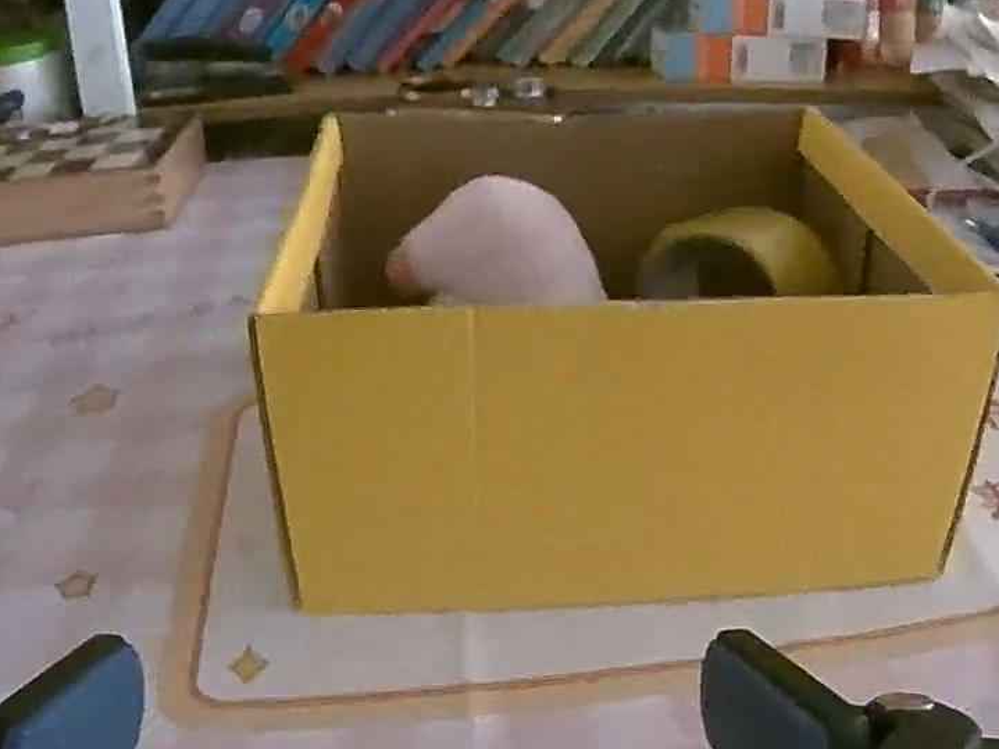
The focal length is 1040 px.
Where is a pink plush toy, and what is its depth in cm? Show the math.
Position in the image: (502, 238)
Endpoints: (403, 240), (584, 240)
Apparent size = 584 - 403 = 181 px
Actual size: about 7.9 cm
Distance from the camera = focal length * actual size / apparent size = 1040 * 7.9 / 181 = 45.4 cm
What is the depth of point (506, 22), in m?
0.850
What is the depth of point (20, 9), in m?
0.935
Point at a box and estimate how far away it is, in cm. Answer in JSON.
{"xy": [725, 445], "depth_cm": 31.9}
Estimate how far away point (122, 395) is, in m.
0.502
